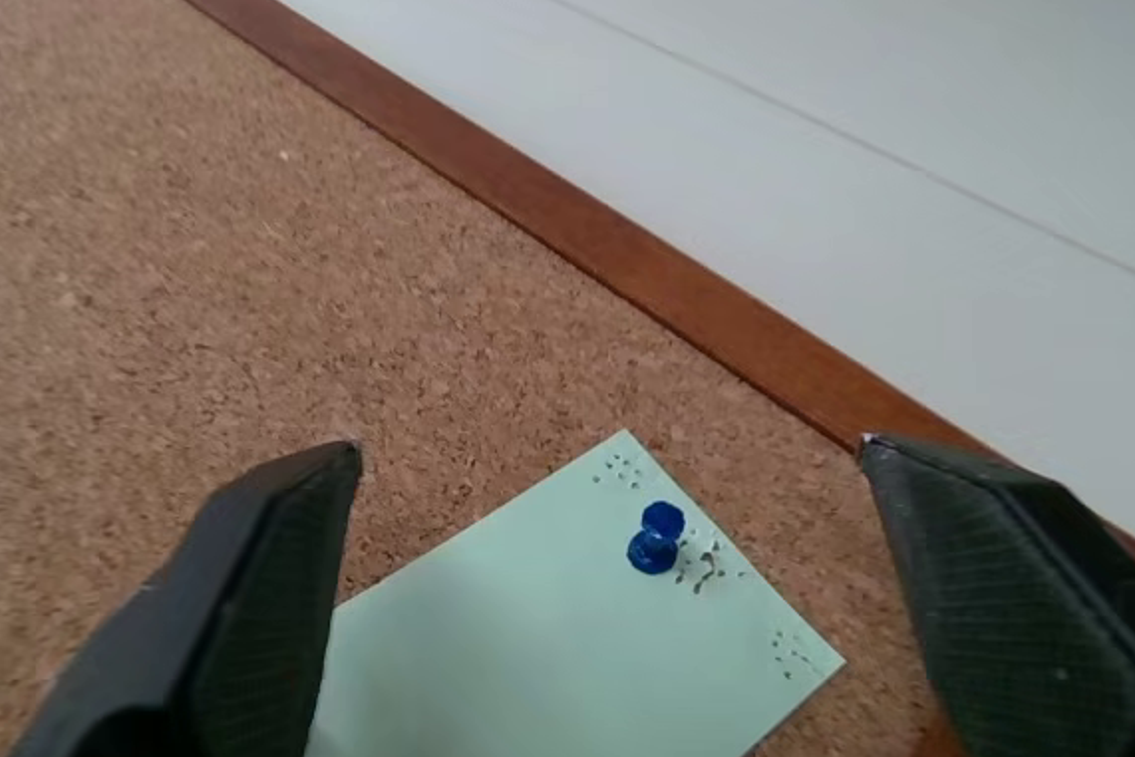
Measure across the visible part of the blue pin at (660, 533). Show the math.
Physical size: about 1.1 cm
Edges: (645, 570), (672, 504)
Size in the image = sqrt((672 - 645)^2 + (570 - 504)^2) = 71 px
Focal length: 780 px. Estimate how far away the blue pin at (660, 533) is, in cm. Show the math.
Distance = focal length * physical size / size in the image = 780 * 1.1 / 71 = 12.1 cm
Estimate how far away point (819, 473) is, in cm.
13.3
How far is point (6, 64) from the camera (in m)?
0.198
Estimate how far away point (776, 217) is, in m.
0.177
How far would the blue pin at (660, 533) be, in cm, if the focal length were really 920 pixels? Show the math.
Distance = focal length * physical size / size in the image = 920 * 1.1 / 71 = 14.3 cm
